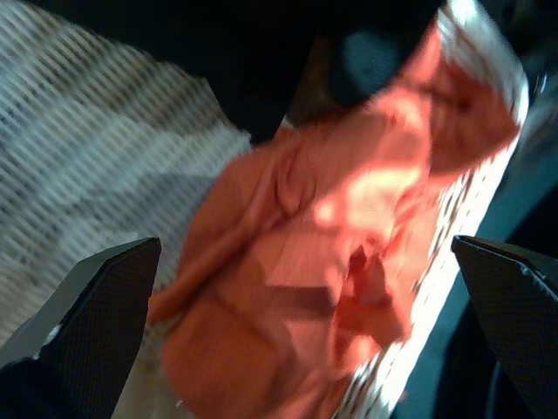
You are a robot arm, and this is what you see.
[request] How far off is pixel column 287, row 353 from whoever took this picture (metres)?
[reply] 0.143m
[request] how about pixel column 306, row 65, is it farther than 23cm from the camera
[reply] no
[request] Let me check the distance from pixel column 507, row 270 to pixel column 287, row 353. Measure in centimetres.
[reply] 9.3cm
